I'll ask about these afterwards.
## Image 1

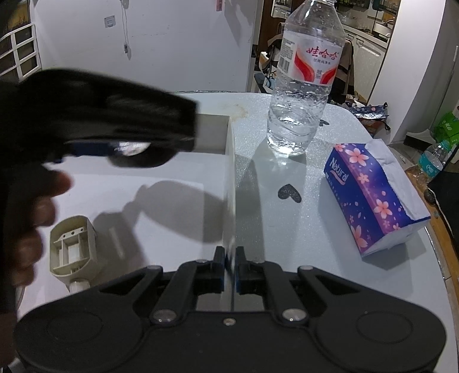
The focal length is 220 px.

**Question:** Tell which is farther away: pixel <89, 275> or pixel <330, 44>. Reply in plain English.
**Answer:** Of the pair pixel <89, 275> and pixel <330, 44>, the one farther out is pixel <330, 44>.

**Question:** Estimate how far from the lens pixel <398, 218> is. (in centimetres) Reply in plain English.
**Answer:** The z-distance from the camera to pixel <398, 218> is 15.4 cm.

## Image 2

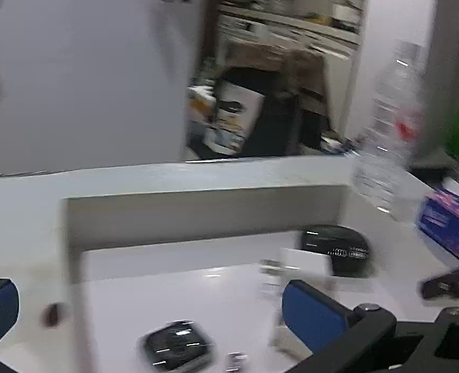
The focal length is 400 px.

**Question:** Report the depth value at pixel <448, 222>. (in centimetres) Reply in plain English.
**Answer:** From the viewpoint of this photo, pixel <448, 222> is 43.6 cm away.

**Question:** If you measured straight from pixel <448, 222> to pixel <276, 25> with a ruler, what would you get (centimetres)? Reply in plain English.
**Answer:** In the real scene, pixel <448, 222> and pixel <276, 25> are separated by 223.3 cm, point to point.

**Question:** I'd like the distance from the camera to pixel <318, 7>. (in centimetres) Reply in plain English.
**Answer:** In this image, the depth of pixel <318, 7> is roughly 263.9 cm.

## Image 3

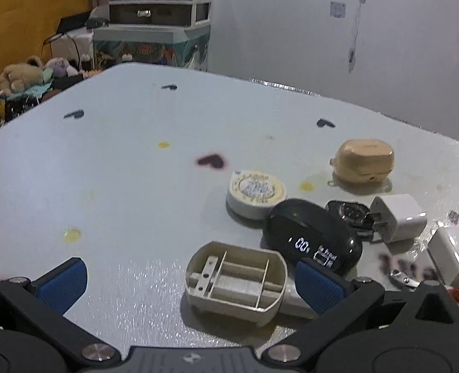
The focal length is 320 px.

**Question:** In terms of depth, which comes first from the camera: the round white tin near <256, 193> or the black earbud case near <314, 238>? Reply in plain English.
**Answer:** Between the round white tin near <256, 193> and the black earbud case near <314, 238>, the one that comes first in depth is the black earbud case.

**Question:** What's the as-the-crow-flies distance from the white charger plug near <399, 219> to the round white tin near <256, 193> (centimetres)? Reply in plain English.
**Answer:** The white charger plug near <399, 219> and the round white tin near <256, 193> are 12.3 cm apart.

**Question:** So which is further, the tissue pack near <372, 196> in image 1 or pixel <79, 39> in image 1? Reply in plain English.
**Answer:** Depth comparison of the tissue pack near <372, 196> in image 1 and pixel <79, 39> in image 1: the farther is pixel <79, 39> in image 1.

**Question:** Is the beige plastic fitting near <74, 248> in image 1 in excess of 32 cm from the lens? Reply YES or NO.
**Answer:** NO

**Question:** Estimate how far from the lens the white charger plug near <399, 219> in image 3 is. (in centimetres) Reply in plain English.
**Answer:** The white charger plug near <399, 219> in image 3 sits 23.2 cm from the camera.

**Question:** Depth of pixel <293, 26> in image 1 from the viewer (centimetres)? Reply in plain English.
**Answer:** Pixel <293, 26> in image 1 lies at roughly 17.1 cm from the camera.

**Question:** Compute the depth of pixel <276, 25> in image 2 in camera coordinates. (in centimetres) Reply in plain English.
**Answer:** Pixel <276, 25> in image 2 sits 240.0 cm from the camera.

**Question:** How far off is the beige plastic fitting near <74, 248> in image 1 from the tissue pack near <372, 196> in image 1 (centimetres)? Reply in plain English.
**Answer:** Measured in 3D, the distance from the tissue pack near <372, 196> in image 1 to the beige plastic fitting near <74, 248> in image 1 is 27.3 cm.

